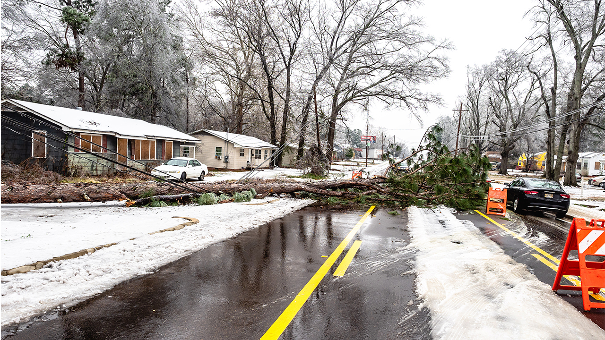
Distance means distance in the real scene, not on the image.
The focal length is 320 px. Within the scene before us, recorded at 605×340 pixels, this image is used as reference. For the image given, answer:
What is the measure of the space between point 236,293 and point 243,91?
4014 cm

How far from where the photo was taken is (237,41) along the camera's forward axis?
3934 cm

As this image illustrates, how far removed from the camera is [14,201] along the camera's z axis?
9555 millimetres

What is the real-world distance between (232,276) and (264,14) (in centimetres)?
2941

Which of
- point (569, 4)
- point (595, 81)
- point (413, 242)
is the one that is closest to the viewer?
point (413, 242)

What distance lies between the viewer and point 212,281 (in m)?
4.41

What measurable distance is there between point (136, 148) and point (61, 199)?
15.0 metres

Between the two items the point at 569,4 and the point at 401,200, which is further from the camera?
the point at 569,4

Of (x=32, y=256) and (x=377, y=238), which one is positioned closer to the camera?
(x=32, y=256)

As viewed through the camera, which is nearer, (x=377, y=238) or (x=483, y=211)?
(x=377, y=238)

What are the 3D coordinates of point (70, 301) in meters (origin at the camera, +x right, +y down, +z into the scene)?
(-2.64, 1.50, 3.64)

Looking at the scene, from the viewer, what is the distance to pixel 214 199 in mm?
10992

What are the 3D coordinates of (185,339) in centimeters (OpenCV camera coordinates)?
(-109, 158, 298)

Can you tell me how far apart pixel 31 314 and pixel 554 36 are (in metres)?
33.5

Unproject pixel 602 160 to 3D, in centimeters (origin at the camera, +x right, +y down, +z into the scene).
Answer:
(4085, -125, 4341)

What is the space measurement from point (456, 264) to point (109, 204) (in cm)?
1008

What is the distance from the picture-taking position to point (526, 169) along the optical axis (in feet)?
187

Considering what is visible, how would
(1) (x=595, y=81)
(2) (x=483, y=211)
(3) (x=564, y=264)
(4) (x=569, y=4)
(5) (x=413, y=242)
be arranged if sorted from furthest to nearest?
(1) (x=595, y=81) → (4) (x=569, y=4) → (2) (x=483, y=211) → (5) (x=413, y=242) → (3) (x=564, y=264)

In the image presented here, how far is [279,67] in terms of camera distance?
37594 mm

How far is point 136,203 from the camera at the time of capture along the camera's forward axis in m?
10.0

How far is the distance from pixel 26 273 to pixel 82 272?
2.19ft

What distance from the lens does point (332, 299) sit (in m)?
3.92

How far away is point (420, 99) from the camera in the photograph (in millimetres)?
29969
